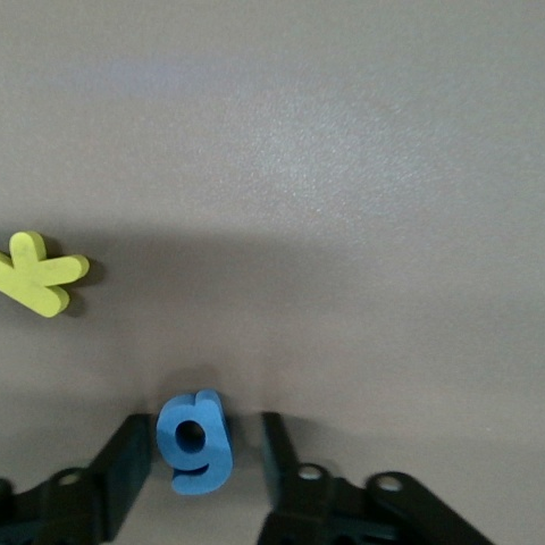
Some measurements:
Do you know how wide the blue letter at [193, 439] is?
0.023m

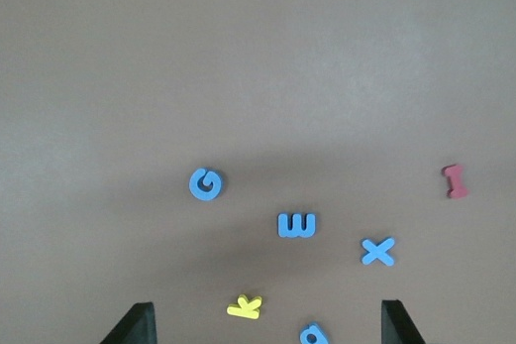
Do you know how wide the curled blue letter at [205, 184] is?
0.032m

